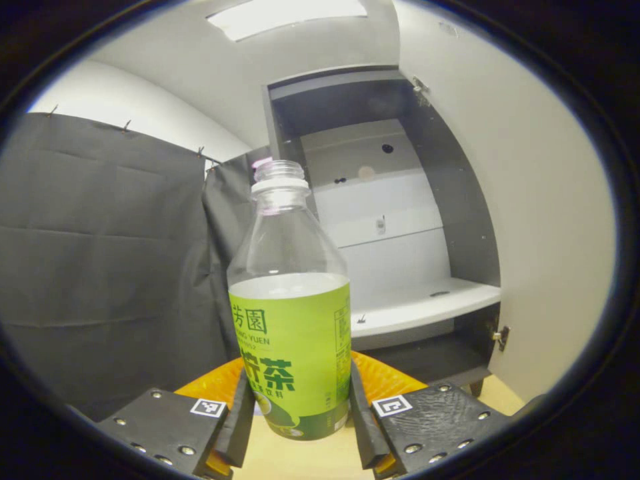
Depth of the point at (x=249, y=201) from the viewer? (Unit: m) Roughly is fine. about 1.10 metres
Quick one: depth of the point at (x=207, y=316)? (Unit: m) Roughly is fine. about 0.86 metres
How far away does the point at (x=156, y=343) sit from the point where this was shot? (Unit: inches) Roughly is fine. about 23 inches
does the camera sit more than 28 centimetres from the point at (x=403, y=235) yes
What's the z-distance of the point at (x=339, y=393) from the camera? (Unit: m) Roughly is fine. about 0.09 metres
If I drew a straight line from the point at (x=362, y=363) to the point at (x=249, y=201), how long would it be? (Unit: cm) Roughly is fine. about 112 centimetres
